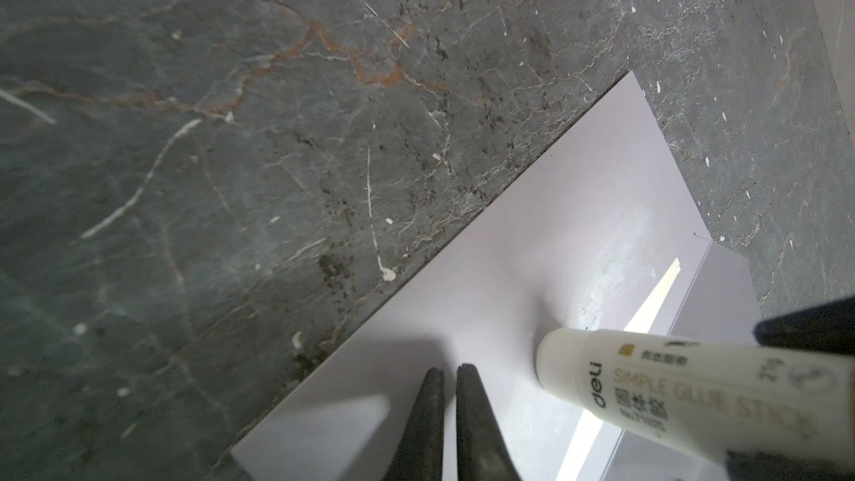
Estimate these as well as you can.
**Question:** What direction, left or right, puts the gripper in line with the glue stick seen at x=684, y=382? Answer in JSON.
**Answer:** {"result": "right"}

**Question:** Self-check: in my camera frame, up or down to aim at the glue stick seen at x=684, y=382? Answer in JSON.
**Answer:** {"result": "up"}

